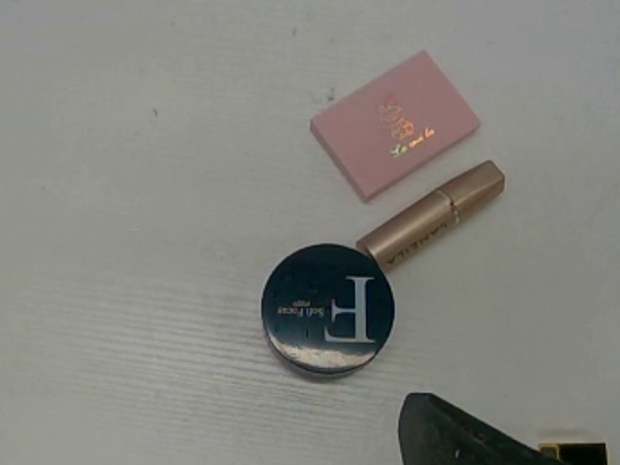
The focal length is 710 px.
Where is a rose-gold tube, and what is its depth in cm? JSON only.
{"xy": [464, 195], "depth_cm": 34.7}
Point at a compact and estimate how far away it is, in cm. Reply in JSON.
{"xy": [327, 300], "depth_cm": 33.4}
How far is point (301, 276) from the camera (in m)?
0.337
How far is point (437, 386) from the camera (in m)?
0.348
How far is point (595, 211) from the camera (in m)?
0.359
